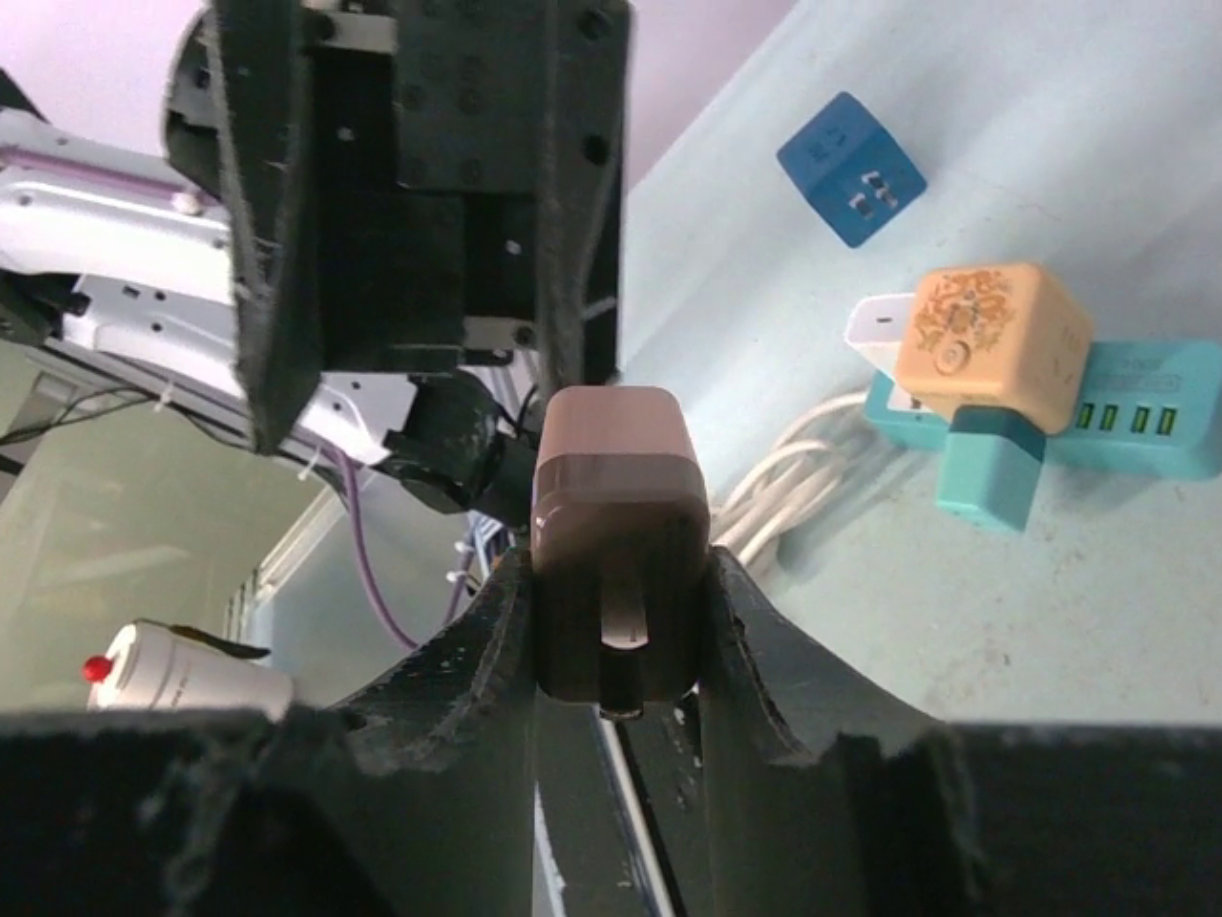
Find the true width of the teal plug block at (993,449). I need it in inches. Just about 1.6 in.
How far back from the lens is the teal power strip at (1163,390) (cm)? It's 32.9 cm away.
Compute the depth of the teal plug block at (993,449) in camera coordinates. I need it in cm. 32.9 cm, roughly.
